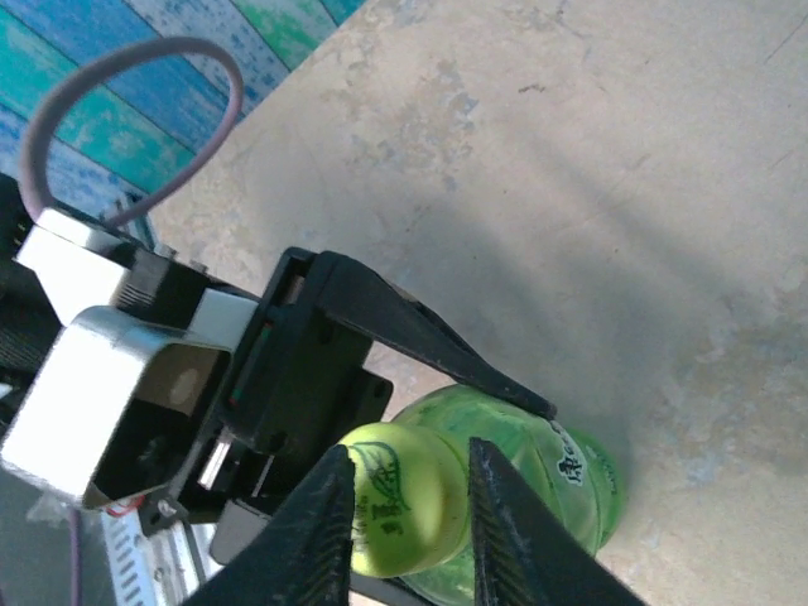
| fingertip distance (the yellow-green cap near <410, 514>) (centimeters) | 0.9 |
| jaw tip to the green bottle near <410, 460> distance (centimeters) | 0.3 |
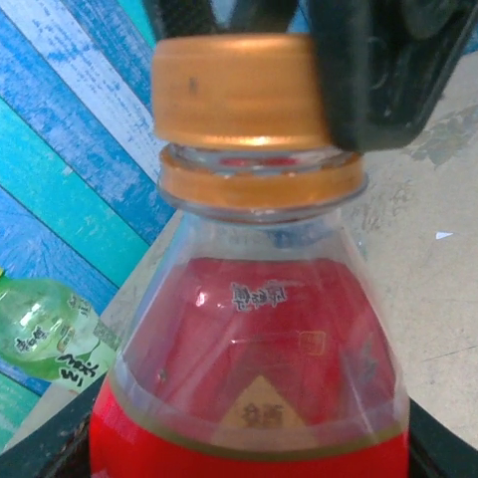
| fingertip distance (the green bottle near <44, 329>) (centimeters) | 22.2 |
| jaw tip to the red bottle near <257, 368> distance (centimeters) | 4.3 |
